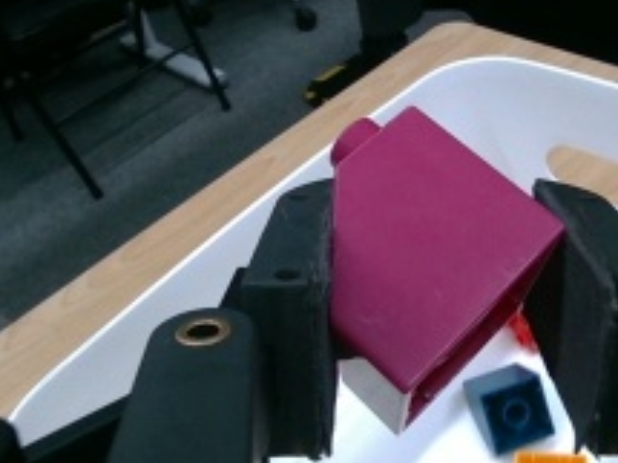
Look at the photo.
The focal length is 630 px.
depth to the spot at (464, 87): 284 millimeters.
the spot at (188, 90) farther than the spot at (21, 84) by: 407 millimeters.
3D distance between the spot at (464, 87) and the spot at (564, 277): 208 millimeters.
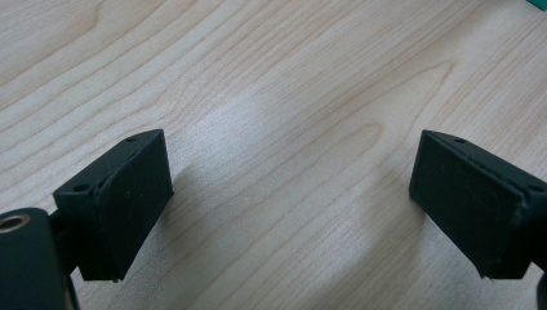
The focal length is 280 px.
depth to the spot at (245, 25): 129 millimeters.
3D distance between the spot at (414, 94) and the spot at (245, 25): 80 millimeters.
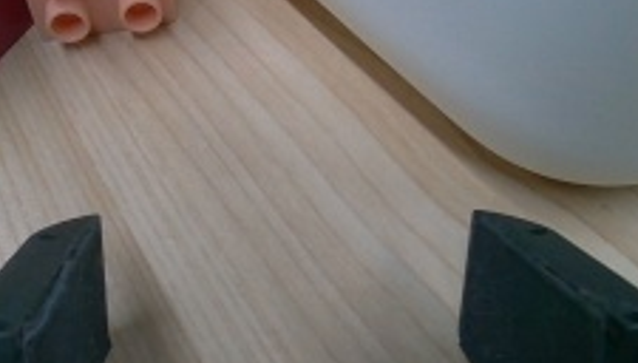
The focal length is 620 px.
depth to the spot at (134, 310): 105 millimeters.
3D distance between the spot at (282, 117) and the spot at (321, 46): 23 millimeters.
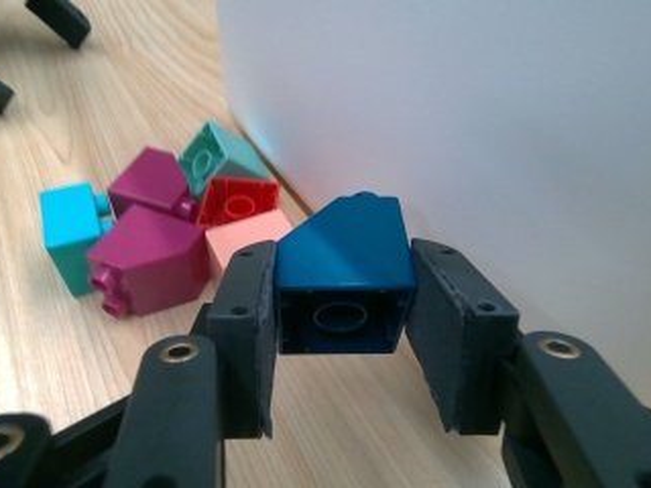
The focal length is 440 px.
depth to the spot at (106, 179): 223 millimeters.
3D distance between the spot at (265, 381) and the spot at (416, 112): 83 millimeters.
